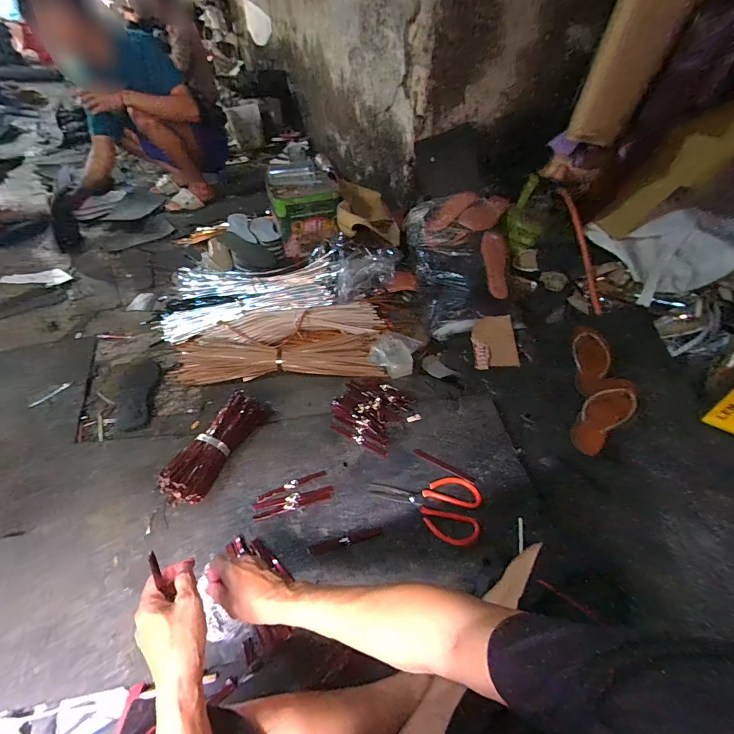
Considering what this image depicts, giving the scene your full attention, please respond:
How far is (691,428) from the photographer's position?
2.878 feet

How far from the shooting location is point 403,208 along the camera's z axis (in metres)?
1.327

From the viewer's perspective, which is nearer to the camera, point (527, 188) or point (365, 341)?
point (365, 341)

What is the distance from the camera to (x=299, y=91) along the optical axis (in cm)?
205.1

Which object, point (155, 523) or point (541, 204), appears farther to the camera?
point (541, 204)

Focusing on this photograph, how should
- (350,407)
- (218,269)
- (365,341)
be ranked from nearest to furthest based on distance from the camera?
(350,407)
(365,341)
(218,269)

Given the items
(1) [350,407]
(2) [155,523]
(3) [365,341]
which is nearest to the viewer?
(2) [155,523]

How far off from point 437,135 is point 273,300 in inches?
29.57

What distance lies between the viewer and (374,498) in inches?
28.70

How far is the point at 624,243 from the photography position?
1178mm

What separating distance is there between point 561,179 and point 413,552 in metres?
1.079

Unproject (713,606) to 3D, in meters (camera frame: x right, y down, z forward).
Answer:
(0.647, 0.448, 0.679)

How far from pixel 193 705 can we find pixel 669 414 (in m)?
1.083

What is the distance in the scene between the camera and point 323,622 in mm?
457

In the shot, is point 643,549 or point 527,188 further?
point 527,188

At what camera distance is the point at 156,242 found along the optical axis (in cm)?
146.0

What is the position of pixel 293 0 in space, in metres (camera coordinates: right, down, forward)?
(-0.358, -1.774, 1.760)

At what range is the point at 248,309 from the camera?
1.090 metres

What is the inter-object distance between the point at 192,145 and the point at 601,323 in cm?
176.9

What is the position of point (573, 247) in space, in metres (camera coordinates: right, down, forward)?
(0.617, -0.359, 1.087)

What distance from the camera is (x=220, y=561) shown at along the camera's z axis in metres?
0.519

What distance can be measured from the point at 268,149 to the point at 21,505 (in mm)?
2044

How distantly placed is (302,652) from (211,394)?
1.948 ft
